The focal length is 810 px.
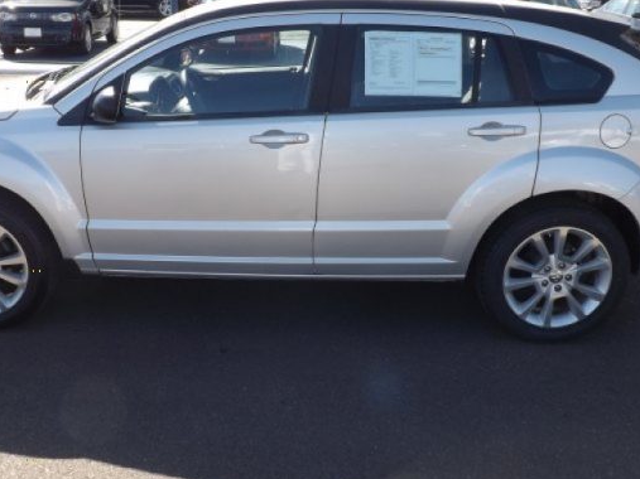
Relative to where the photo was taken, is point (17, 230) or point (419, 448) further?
point (17, 230)

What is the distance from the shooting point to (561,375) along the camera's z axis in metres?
4.16

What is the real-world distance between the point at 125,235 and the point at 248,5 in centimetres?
139

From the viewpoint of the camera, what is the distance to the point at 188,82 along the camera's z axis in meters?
4.26

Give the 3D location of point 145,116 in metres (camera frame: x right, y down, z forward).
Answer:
(-0.91, -0.64, 4.18)

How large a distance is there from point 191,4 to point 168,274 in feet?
76.9

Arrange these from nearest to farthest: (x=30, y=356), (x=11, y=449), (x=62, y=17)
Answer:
(x=11, y=449) < (x=30, y=356) < (x=62, y=17)

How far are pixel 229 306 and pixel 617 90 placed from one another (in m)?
2.47

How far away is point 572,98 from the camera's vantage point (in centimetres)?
428

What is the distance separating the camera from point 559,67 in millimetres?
4306

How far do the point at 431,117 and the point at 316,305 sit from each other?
4.56 feet

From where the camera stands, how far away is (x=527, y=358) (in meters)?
4.31

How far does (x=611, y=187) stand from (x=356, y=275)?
139 cm

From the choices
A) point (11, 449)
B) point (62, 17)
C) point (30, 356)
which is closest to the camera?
point (11, 449)

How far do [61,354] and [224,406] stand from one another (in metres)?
1.00

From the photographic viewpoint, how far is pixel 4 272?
4317 mm

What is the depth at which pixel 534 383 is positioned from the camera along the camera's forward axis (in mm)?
4053

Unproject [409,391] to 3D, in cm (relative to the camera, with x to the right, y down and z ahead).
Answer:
(42, 72, 393)

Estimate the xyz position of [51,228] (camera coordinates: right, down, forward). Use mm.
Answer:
(-1420, -56, 4232)

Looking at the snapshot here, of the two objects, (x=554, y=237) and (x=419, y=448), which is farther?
(x=554, y=237)

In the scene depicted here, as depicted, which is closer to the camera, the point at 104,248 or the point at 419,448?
the point at 419,448

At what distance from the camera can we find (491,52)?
14.0 ft

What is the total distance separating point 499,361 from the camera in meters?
4.27
